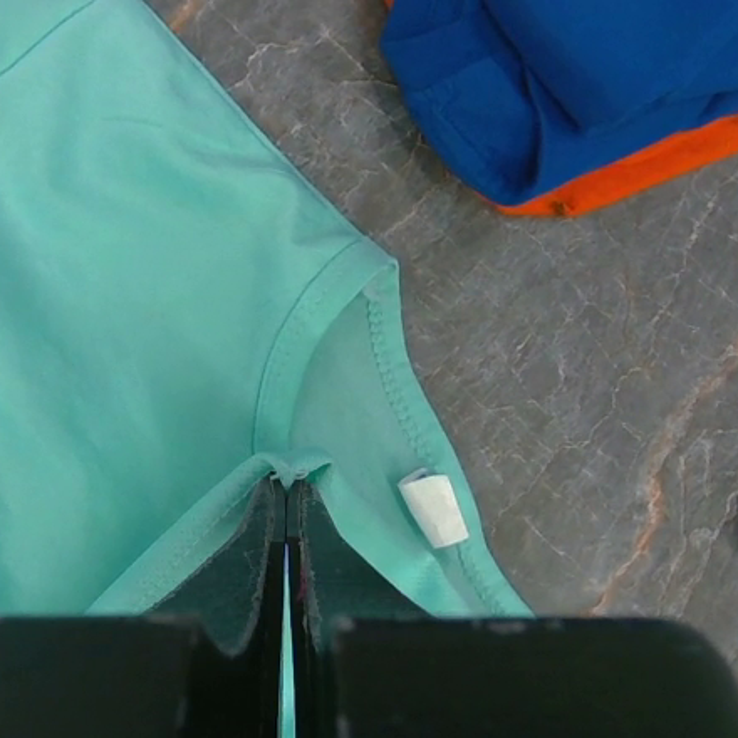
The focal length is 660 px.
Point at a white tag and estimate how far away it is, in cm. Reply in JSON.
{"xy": [428, 495], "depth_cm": 23.4}
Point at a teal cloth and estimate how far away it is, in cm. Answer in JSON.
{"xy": [67, 311], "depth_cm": 22.6}
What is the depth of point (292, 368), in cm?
23.3
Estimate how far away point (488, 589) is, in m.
0.243
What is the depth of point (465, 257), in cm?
25.3
